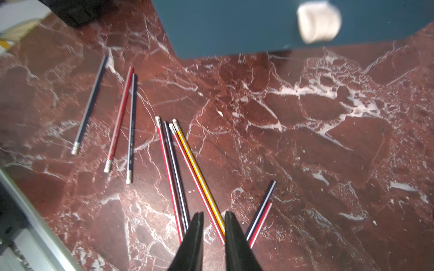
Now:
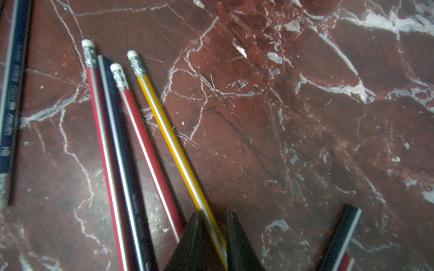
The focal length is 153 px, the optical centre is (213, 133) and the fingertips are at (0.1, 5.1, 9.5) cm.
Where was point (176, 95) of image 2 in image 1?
[192, 135]
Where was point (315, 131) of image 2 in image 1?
[255, 147]
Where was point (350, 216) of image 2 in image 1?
[270, 185]
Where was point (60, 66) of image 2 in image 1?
[146, 127]
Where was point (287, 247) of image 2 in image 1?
[242, 200]
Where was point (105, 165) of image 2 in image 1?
[166, 165]
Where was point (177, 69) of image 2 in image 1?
[192, 124]
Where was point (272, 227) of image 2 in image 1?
[235, 191]
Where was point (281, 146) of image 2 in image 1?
[239, 154]
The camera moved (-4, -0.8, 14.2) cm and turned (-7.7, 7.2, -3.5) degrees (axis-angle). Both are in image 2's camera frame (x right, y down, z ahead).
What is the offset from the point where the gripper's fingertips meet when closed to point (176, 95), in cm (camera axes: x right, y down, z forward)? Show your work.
In image 1: (192, 135)
Lens distortion: small
Corrected for the turn = (192, 135) rotated by (7.7, -7.2, 3.5) degrees = (172, 112)
Parallax in y = 112 - 95 = 17 px
Pixels from centre = 112 - 133 = -21 px
Depth = (focal length * move down - pixels from centre * move ahead) / parallax = (153 * (-0.8) - (-21) * 14.2) / 17 = (-122.4 - (-298.2)) / 17 = 175.8 / 17 = 10.3 cm
Right of the camera ≈ -2.5 cm
Down from the camera ≈ -2.4 cm
Offset = (right, down, depth) - fingertips = (-2.5, -2.4, 10.3) - (0.1, 5.1, 9.5) = (-2.6, -7.5, 0.8) cm
If I closed now, would that point be between the fingertips? no
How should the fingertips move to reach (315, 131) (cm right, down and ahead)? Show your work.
In image 1: (255, 147)
Lens distortion: small
Corrected for the turn = (255, 147) rotated by (7.7, -7.2, 3.5) degrees = (234, 128)
Parallax in x = 234 - 315 = -81 px
Pixels from centre = 234 - 213 = 21 px
Depth = (focal length * move right - pixels from centre * move ahead) / parallax = (153 * (-4) - 21 * 14.2) / (-81) = (-612 - 298.2) / (-81) = -910.2 / (-81) = 11.2 cm
Right of the camera = (x - centre x) * depth / focal length = (315 - 213) * 11.2 / 153 = 7.5 cm
Down from the camera = (y - centre y) * depth / focal length = (131 - 133) * 11.2 / 153 = -0.1 cm
Offset = (right, down, depth) - fingertips = (7.5, -0.1, 11.2) - (0.1, 5.1, 9.5) = (7.4, -5.2, 1.7) cm
If I closed now, would that point be between the fingertips? no
